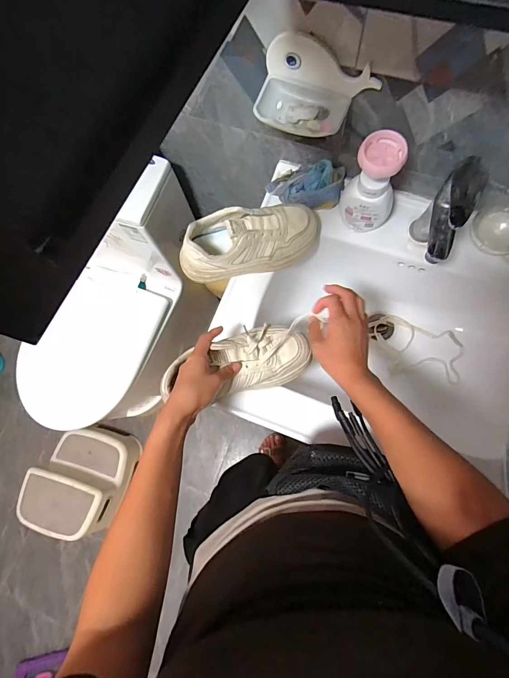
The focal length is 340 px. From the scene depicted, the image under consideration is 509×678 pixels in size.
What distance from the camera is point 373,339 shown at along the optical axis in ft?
2.31

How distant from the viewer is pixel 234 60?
50.0cm

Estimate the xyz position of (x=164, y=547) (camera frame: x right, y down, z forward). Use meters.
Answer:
(-0.095, 0.219, 0.363)

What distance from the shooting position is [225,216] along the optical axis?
0.55 m

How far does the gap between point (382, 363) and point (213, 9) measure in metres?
0.58

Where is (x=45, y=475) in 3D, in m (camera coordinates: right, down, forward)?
(-0.655, 0.428, 1.081)

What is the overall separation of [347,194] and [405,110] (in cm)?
13.4

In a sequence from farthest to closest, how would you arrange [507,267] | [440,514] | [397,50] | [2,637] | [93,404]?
1. [2,637]
2. [93,404]
3. [507,267]
4. [397,50]
5. [440,514]

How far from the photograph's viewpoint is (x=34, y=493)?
41.69 inches

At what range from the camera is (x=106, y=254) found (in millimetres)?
944

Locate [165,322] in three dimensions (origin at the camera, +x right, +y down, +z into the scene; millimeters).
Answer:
(-251, -48, 968)

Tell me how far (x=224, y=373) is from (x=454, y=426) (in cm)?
45.0

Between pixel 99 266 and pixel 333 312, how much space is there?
74.8cm

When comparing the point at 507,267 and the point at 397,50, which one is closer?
the point at 397,50

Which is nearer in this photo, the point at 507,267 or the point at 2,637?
the point at 507,267

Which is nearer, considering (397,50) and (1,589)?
(397,50)

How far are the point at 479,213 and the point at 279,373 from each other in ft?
1.37

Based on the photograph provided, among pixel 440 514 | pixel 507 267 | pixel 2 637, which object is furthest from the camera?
pixel 2 637

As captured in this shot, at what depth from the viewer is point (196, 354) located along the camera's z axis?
46.7 cm

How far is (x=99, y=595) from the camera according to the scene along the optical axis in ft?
1.04

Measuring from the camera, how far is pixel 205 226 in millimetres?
551

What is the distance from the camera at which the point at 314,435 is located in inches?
21.28

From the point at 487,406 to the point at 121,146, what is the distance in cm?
66.4
